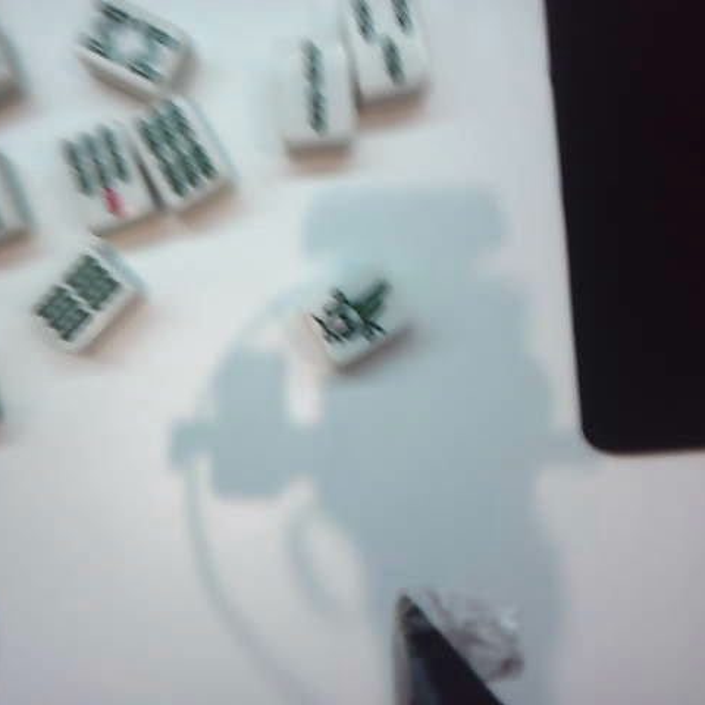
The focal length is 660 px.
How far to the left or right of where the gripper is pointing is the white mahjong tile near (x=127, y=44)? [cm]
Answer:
left: 5.2
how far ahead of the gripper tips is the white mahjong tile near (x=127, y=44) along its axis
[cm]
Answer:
27.2
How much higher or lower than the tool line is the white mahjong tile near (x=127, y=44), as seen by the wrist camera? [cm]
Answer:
up: 5.5
